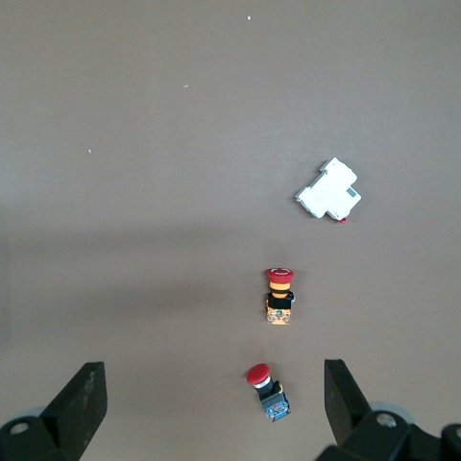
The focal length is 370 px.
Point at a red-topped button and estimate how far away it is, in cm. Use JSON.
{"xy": [279, 276], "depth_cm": 52.8}
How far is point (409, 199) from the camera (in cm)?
54.3
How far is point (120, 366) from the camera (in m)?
0.572
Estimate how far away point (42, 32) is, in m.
0.517
